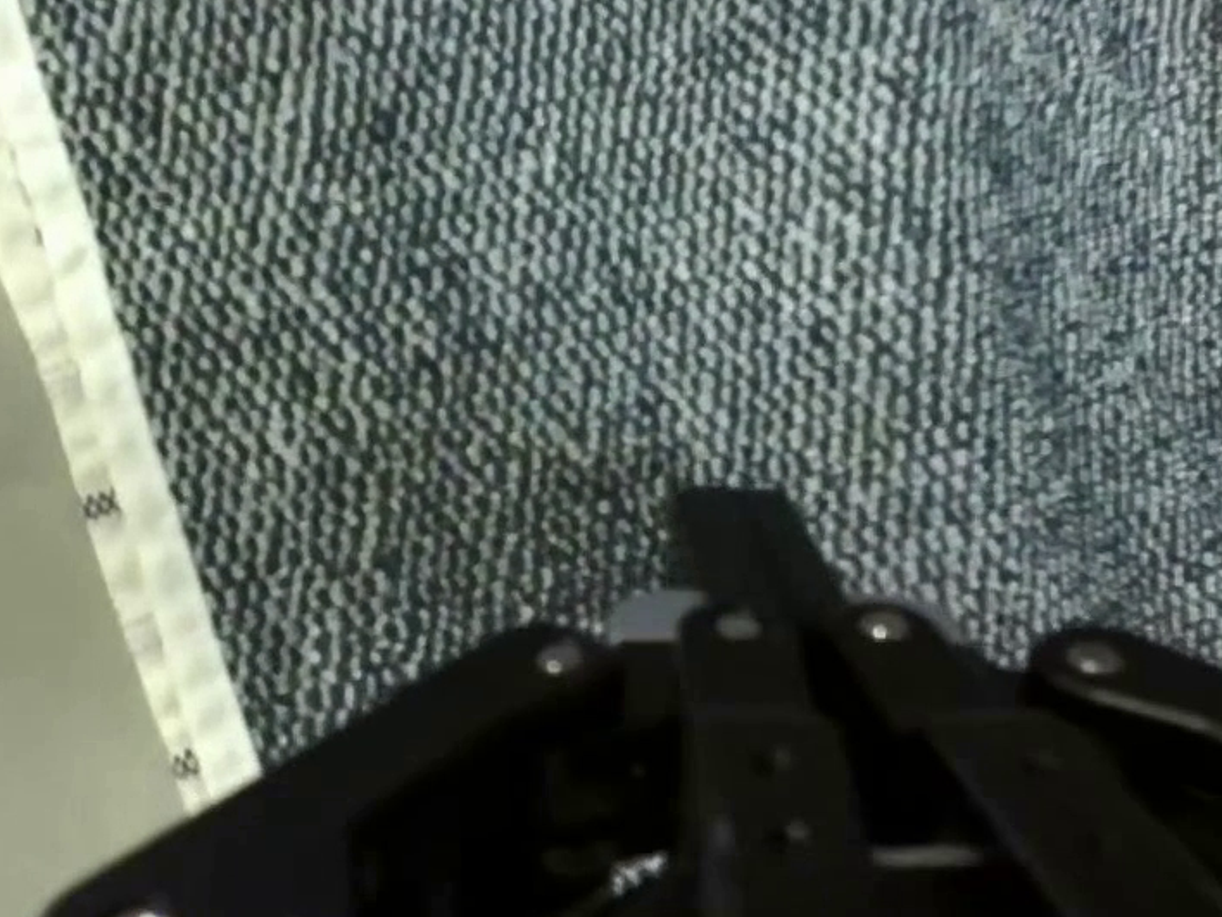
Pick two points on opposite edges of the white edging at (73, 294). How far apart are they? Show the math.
Real span ≈ 1.5 cm
Endpoints: (14, 314), (107, 283)
Apparent span = √((107 - 14)² + (314 - 283)²) = 98 px
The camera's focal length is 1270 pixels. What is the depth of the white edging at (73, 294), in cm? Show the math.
Depth = focal length · real span / apparent span = 1270 · 1.5 / 98 = 19.4 cm
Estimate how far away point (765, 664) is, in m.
0.121
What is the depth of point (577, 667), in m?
0.118
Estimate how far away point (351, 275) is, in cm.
18.7
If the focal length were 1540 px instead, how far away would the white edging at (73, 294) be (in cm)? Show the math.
Depth = focal length · real span / apparent span = 1540 · 1.5 / 98 = 23.6 cm
